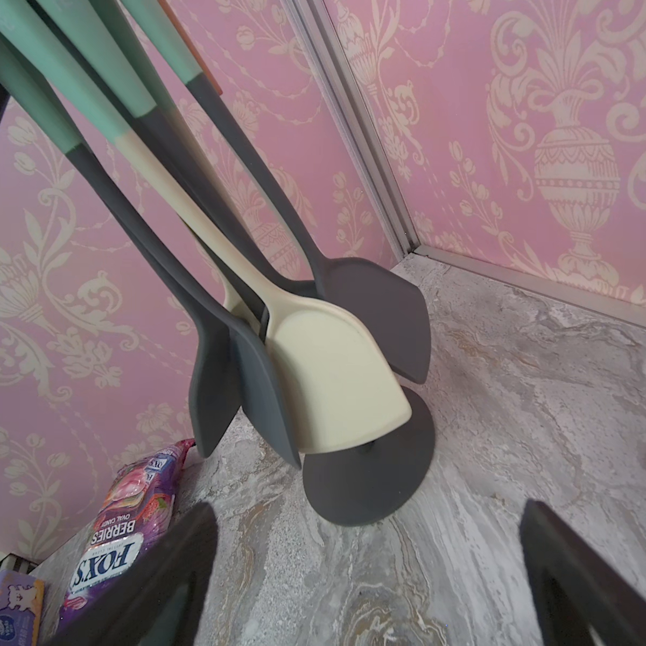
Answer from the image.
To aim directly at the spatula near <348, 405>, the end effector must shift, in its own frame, down.
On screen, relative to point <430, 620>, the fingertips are higher.
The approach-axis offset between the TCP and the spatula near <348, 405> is 11.1 centimetres.
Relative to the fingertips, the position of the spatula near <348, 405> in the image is higher.
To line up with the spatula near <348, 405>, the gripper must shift left.
